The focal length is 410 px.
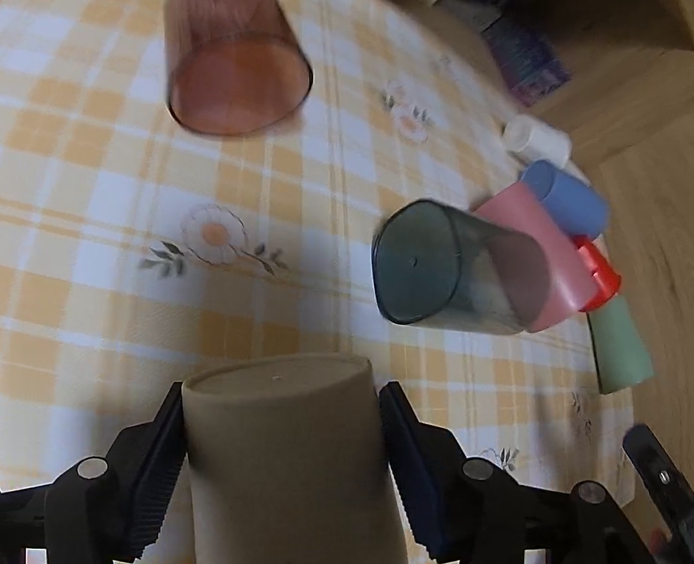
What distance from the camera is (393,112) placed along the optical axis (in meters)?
0.310

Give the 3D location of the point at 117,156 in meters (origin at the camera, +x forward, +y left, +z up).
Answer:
(0.160, 0.103, 0.058)

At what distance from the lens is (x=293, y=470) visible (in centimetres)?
8.3

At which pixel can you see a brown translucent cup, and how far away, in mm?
[231, 53], 148 mm

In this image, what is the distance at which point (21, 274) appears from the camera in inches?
4.73

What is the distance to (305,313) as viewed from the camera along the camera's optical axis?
0.197 m

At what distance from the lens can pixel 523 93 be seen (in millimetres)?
643

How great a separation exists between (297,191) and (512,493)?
0.608ft

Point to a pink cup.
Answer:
(546, 247)

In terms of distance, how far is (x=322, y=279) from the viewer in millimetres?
209

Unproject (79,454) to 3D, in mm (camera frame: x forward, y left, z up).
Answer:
(115, 93, -63)

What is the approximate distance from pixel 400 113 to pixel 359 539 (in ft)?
1.012

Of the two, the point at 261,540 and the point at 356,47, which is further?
the point at 356,47

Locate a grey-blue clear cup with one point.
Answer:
(447, 267)

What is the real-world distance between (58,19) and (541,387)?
0.442m

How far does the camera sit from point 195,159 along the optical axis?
0.186m

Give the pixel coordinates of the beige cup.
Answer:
(293, 514)

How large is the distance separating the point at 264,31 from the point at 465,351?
0.725 feet

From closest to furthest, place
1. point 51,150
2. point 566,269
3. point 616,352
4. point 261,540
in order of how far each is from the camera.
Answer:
point 261,540 < point 51,150 < point 566,269 < point 616,352

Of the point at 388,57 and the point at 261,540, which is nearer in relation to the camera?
the point at 261,540

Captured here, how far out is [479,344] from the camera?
0.276m
